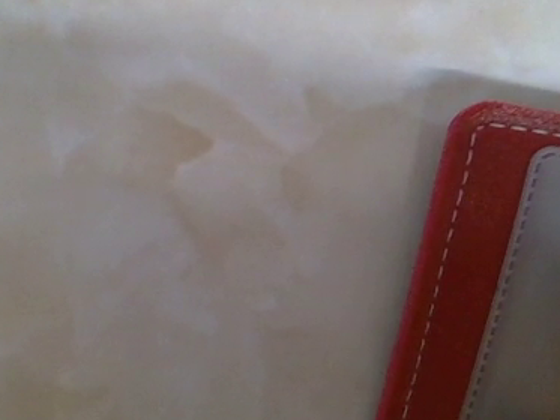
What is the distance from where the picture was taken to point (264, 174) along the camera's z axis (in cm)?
9.6

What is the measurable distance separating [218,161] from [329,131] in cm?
1.8

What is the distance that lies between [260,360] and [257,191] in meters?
0.029

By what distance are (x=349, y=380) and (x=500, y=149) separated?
44 mm

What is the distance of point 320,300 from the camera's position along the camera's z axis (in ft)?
0.324

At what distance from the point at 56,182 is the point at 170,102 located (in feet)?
0.075

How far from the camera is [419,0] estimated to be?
0.095m

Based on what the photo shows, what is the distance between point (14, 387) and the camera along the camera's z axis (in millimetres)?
97

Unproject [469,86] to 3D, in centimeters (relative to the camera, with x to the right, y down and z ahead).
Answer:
(2.9, -1.9, 9.7)

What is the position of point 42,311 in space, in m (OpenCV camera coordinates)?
(-0.040, 0.017, 0.096)

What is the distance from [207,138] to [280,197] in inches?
0.59

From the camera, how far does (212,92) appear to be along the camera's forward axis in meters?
0.095

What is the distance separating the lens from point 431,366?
0.099 metres

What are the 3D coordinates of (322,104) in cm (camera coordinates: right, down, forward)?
(0.6, -1.7, 9.6)

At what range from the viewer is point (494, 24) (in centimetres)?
9.6

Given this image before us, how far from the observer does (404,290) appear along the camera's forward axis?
99 mm

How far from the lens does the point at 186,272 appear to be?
97 millimetres
